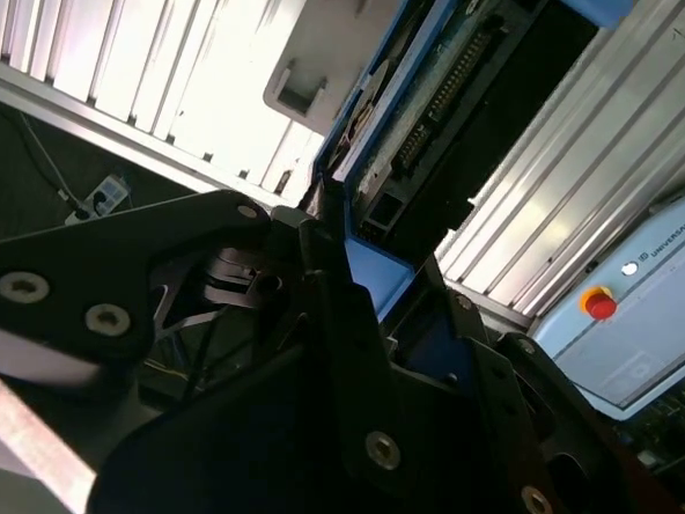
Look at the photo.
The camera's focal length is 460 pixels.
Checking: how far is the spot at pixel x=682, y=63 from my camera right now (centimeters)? ~43.1 centimeters
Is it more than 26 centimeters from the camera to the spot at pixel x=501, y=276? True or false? true
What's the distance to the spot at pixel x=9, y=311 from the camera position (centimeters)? ~6.3 centimeters
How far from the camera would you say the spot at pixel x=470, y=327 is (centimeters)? ~12.1 centimeters
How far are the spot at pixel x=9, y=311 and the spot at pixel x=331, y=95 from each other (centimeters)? ~40.0 centimeters
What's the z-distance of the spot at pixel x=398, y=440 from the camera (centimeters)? ~6.9 centimeters
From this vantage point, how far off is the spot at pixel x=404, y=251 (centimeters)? ~13.4 centimeters
